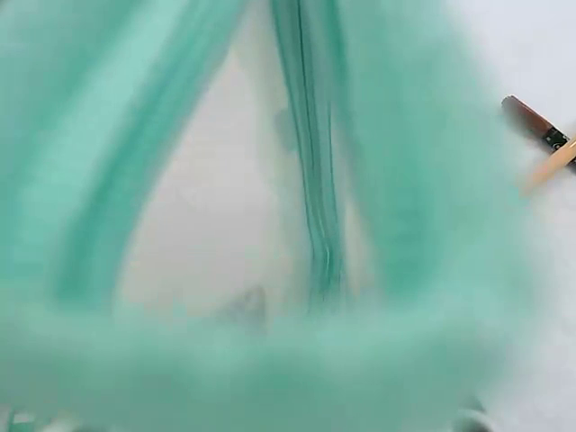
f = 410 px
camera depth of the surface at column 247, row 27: 32.1 cm
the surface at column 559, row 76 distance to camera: 33.4 cm
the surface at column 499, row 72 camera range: 32.3 cm
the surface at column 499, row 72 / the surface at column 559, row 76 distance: 5.7 cm
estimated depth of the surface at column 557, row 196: 27.4 cm
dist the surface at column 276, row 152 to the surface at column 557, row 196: 19.2 cm
